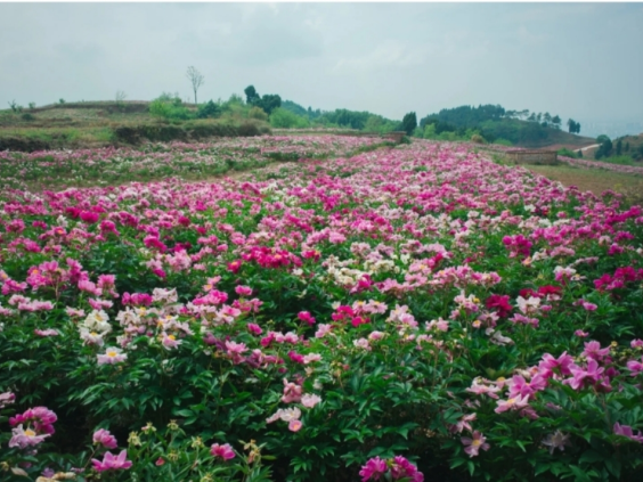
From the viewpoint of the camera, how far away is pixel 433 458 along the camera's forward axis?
2.38 m

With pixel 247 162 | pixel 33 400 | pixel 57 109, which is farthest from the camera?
pixel 57 109

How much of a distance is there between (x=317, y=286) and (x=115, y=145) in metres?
17.4

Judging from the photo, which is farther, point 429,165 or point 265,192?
point 429,165

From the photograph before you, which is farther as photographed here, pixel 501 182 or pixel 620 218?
pixel 501 182

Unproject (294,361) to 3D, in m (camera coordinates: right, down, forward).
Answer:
(-0.15, 0.68, 2.59)

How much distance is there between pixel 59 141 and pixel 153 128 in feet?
17.7

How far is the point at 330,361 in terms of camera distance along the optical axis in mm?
2494

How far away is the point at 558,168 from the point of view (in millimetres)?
18903

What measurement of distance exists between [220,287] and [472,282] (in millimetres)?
2131

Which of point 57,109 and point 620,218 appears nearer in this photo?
point 620,218

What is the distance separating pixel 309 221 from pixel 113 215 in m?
2.33

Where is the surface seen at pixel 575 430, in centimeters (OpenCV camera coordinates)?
(102, 76, 190)

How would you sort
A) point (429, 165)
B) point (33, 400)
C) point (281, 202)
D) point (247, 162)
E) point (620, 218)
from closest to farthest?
point (33, 400), point (620, 218), point (281, 202), point (429, 165), point (247, 162)

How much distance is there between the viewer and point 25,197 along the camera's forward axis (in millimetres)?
7251

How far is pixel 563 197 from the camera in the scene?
7.82 metres

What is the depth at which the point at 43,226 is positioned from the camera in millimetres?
5388

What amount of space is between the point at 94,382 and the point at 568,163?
77.6 feet

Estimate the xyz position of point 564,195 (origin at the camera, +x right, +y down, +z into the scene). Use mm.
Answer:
(4126, -775, 8006)

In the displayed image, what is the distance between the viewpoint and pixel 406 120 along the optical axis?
65914mm

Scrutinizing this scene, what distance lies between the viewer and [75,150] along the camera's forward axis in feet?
51.6

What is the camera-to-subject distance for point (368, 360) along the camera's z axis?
2525 millimetres

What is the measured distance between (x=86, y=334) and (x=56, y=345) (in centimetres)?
47
